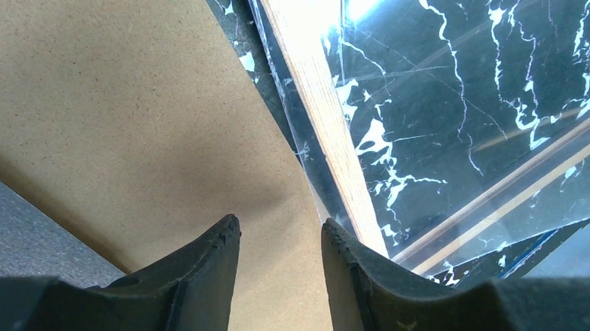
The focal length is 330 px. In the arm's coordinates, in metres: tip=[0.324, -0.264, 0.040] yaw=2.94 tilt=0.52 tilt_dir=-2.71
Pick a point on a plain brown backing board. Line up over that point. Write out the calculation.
Plain brown backing board: at (124, 131)
Where the gripper would land: (264, 201)
Gap right in the image ≈ -0.054 m
Gap up in the image ≈ 0.047 m
Image right, in the arm's axes = (cos(yaw), sin(yaw)) = (cos(2.94), sin(2.94)) = (-0.980, 0.200)
Image up, in the arm's axes = (-sin(yaw), cos(yaw)) = (-0.200, -0.980)
Move = gap right × image right + gap up × image up = -0.054 × (-0.980, 0.200) + 0.047 × (-0.200, -0.980) = (0.044, -0.057) m
Target = tip + move = (0.324, -0.264) + (0.044, -0.057) = (0.368, -0.321) m
Distance to move = √(0.044² + (-0.057)²) = 0.072 m
Already lined up (within 0.02 m)? 0.072 ≥ 0.02, so no
